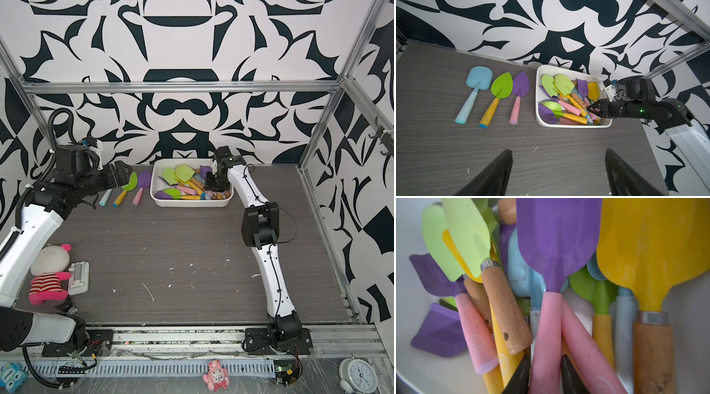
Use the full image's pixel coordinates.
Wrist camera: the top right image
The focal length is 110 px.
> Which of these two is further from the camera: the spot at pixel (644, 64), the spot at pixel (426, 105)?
the spot at pixel (644, 64)
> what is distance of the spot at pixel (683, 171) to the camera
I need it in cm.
56.0 cm
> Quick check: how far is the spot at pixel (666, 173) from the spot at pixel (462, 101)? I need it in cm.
104.7 cm
